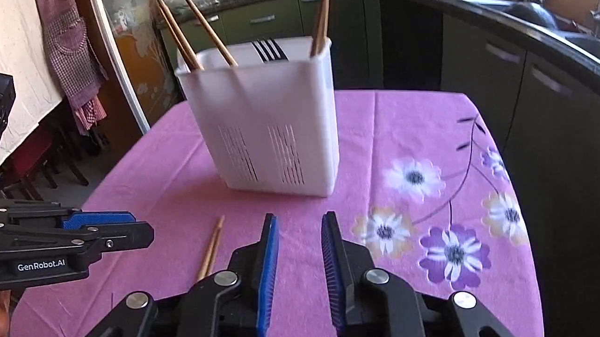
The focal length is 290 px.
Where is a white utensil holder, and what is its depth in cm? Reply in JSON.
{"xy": [265, 119], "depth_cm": 25.6}
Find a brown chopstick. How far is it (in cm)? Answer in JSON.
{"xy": [208, 258], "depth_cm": 26.6}
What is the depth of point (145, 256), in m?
0.277
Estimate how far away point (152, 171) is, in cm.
40.4
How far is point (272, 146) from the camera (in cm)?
27.8
